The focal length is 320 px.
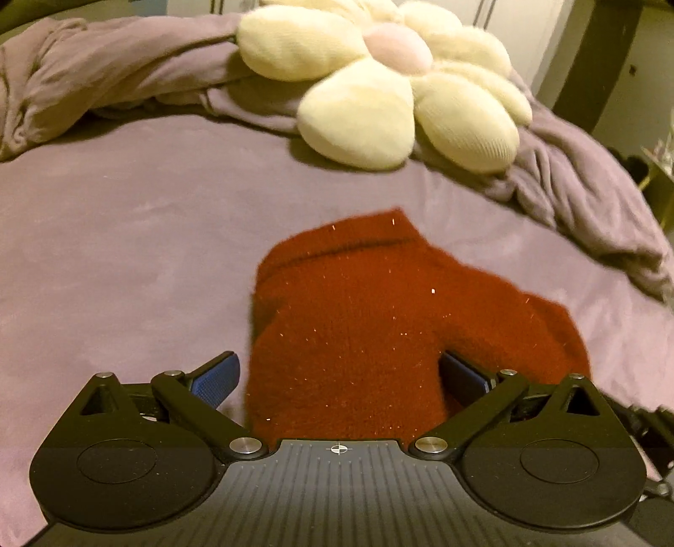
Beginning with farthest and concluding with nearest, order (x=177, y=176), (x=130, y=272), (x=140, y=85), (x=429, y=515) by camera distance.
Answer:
(x=140, y=85), (x=177, y=176), (x=130, y=272), (x=429, y=515)

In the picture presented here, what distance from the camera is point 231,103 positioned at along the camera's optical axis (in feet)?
1.312

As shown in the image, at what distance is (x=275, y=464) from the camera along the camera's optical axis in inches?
2.22

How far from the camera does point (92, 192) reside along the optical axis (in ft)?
0.907

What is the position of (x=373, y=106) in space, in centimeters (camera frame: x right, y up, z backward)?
(4.4, 22.3, -36.2)

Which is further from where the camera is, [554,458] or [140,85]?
[140,85]

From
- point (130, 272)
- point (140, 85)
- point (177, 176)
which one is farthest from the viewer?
point (140, 85)

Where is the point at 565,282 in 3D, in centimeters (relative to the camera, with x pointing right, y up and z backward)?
(27.8, -0.3, -31.5)

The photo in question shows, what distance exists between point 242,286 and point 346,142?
22.7 centimetres

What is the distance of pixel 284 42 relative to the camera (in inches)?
13.22

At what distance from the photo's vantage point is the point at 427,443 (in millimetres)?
63

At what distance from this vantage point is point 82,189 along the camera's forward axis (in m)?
0.276

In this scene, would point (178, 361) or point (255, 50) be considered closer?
point (178, 361)

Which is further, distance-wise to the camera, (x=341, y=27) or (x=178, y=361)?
(x=341, y=27)

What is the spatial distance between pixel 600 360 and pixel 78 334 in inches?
19.06

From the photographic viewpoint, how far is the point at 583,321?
27.6 centimetres

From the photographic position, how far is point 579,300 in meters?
0.297

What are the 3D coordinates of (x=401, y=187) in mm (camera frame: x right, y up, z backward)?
(77, 114, -372)

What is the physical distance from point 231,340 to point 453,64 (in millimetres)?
552

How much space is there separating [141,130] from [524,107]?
2.093 ft

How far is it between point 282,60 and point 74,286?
0.370m

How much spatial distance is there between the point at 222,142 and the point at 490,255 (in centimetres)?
36.7

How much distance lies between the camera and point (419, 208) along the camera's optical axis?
350 mm
